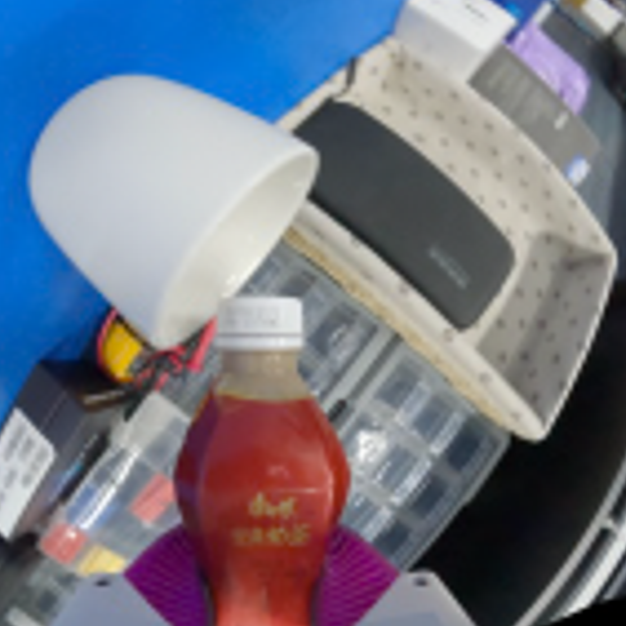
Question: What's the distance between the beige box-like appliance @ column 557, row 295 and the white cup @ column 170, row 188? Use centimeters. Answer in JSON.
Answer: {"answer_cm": 45.0}

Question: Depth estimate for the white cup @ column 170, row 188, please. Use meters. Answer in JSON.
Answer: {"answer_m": 0.090}

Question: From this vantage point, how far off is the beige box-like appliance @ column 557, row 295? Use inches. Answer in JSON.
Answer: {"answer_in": 15.6}

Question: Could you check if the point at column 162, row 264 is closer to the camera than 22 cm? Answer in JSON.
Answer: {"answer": true}

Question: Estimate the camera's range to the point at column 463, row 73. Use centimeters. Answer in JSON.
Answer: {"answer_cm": 33.2}

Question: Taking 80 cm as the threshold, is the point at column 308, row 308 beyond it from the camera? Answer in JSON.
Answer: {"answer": false}

